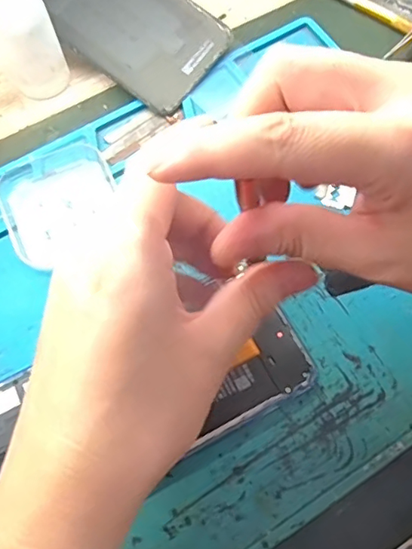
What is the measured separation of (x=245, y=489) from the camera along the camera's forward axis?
0.25 m

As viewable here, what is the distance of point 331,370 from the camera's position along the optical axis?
0.27 meters

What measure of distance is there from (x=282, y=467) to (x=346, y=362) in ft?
0.20

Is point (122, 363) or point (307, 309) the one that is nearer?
point (122, 363)

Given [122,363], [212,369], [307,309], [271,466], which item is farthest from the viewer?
[307,309]

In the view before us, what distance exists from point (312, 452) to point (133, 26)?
27.3 cm

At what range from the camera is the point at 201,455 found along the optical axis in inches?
10.10

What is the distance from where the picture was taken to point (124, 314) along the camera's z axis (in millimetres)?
171

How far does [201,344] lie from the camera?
0.19 meters

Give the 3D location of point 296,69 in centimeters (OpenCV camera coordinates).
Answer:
(3.0, -6.7, 16.9)

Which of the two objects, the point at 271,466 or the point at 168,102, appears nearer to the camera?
the point at 271,466

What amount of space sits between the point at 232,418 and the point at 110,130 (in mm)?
185

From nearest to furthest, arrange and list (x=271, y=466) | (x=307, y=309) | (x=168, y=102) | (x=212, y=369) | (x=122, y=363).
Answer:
(x=122, y=363), (x=212, y=369), (x=271, y=466), (x=307, y=309), (x=168, y=102)

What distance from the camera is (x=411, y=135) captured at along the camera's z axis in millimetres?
148

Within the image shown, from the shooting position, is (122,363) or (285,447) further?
(285,447)

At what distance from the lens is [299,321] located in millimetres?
277

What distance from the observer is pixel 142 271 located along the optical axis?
6.90 inches

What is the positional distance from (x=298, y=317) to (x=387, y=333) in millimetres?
46

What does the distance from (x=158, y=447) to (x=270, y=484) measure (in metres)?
0.10

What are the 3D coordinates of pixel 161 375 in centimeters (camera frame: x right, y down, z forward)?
(-1.5, 3.3, 17.8)

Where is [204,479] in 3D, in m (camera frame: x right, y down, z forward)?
(-0.001, 0.096, 0.253)

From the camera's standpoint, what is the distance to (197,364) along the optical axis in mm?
189

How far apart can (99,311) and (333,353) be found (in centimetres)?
14.3
